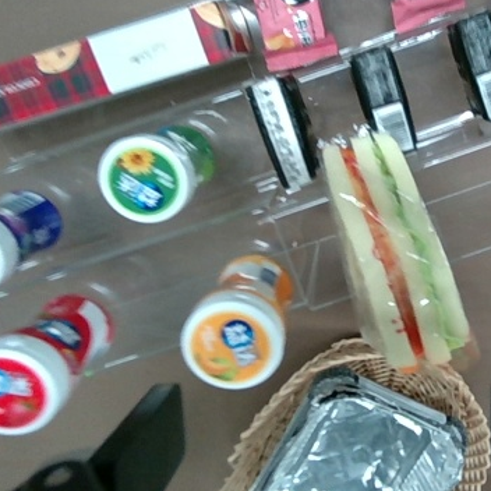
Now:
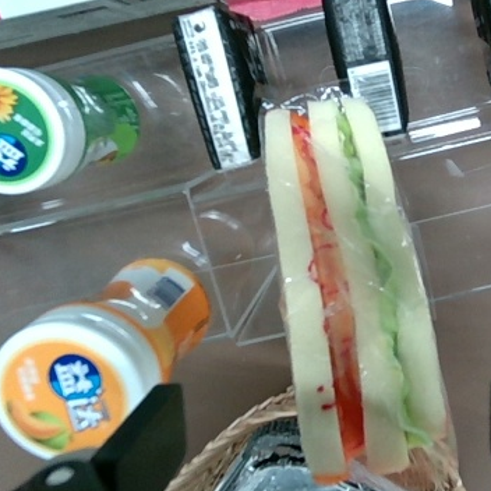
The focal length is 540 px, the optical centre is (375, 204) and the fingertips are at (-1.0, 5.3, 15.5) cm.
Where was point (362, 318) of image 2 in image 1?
[411, 278]
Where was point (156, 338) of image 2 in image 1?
[276, 306]
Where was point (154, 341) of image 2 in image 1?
[276, 308]
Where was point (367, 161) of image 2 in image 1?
[398, 176]
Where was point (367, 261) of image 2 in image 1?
[408, 243]
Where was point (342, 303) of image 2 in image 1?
[398, 270]
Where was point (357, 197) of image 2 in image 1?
[395, 202]
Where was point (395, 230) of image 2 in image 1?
[423, 221]
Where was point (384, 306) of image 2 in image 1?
[423, 269]
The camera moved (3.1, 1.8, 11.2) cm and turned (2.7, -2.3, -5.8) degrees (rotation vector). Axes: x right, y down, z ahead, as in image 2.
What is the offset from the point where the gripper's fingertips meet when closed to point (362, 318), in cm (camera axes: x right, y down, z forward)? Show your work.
Match in image 1: (411, 278)
Lens distortion: small
With the camera's turn undone = (411, 278) rotated by (-2.7, 2.3, 5.8) degrees = (424, 309)
Shift in x = 424 - 362 = 62 px
Pixels from centre = 424 - 375 = 49 px
Depth = (focal length * move right - pixels from centre * move ahead) / shift = (540 * 3.1 - 49 * 11.2) / 62 = (1674 - 548.8) / 62 = 1125.2 / 62 = 18.1 cm
Right of the camera = (x - centre x) * depth / focal length = (362 - 375) * 18.1 / 540 = -0.4 cm
Down from the camera = (y - centre y) * depth / focal length = (318 - 204) * 18.1 / 540 = 3.8 cm
Offset = (right, down, depth) - fingertips = (-0.4, 3.8, 18.1) - (-1.0, 5.3, 15.5) = (0.6, -1.5, 2.6) cm
Is that point where the fingertips would close? no
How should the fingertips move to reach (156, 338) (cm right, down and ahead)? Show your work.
Match in image 1: (276, 306)
Lens distortion: small
With the camera's turn undone = (276, 306) rotated by (-2.7, 2.3, 5.8) degrees = (286, 322)
Shift in x = 286 - 156 = 130 px
Pixels from centre = 286 - 375 = -89 px
Depth = (focal length * move right - pixels from centre * move ahead) / shift = (540 * 3.1 - (-89) * 11.2) / 130 = (1674 - (-996.8)) / 130 = 2670.8 / 130 = 20.5 cm
Right of the camera = (x - centre x) * depth / focal length = (156 - 375) * 20.5 / 540 = -8.3 cm
Down from the camera = (y - centre y) * depth / focal length = (338 - 204) * 20.5 / 540 = 5.1 cm
Offset = (right, down, depth) - fingertips = (-8.3, 5.1, 20.5) - (-1.0, 5.3, 15.5) = (-7.3, -0.2, 5.0) cm
Is that point where the fingertips would close? no
